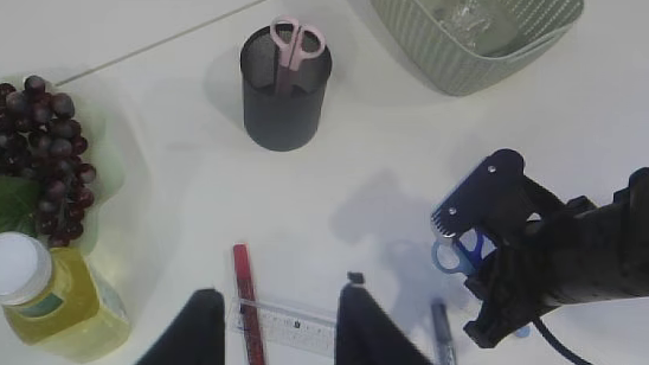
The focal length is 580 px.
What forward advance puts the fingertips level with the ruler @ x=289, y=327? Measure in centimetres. 34.1 centimetres
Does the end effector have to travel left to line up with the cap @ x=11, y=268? yep
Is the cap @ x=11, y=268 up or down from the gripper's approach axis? down
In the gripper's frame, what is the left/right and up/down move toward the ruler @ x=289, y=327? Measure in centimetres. right 1.2 centimetres / down 24.4 centimetres
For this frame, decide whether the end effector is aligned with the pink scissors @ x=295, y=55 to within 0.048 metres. yep
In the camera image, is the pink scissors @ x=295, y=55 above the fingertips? yep
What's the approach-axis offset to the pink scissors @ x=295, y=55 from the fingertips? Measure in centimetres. 44.8 centimetres
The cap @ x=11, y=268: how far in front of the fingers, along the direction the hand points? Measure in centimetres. 19.4 centimetres
